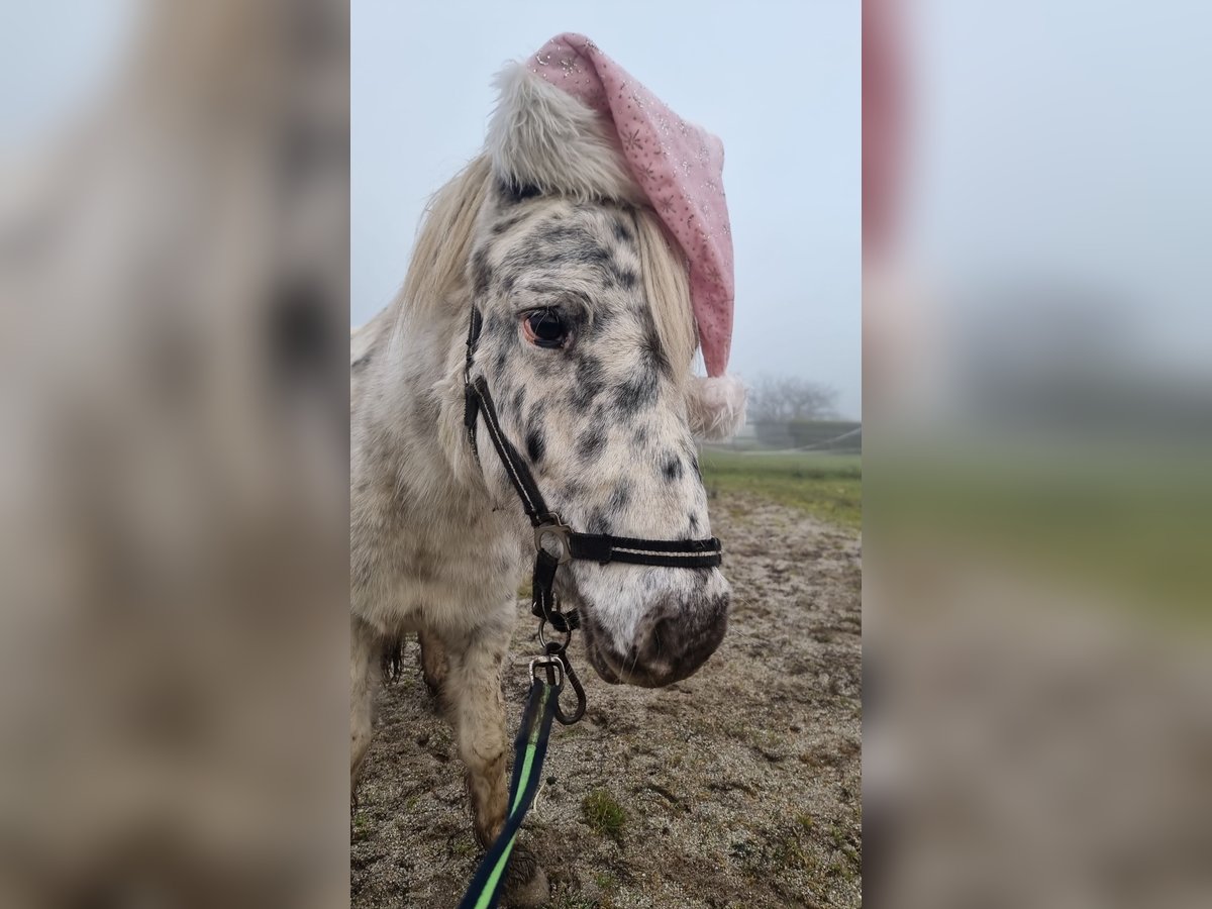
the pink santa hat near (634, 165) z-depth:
57.1 cm.
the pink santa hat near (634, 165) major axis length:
38.0 cm.
